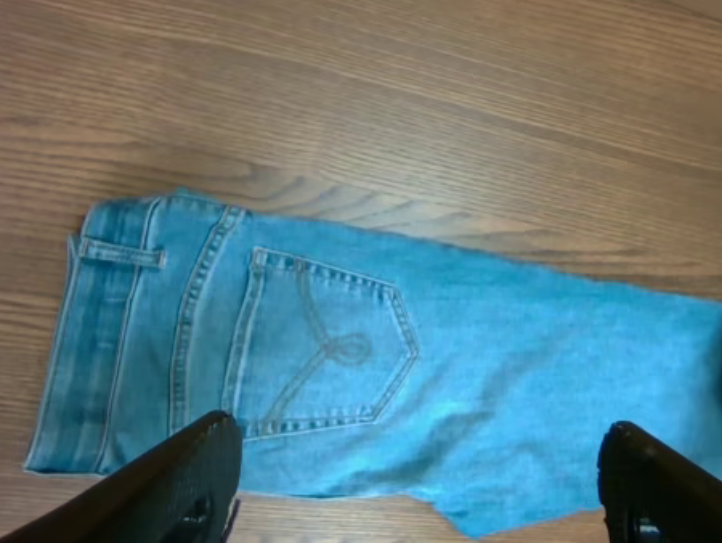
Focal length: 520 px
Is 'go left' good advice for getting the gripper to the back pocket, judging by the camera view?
yes
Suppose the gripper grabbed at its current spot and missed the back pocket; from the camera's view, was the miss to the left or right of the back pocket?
right
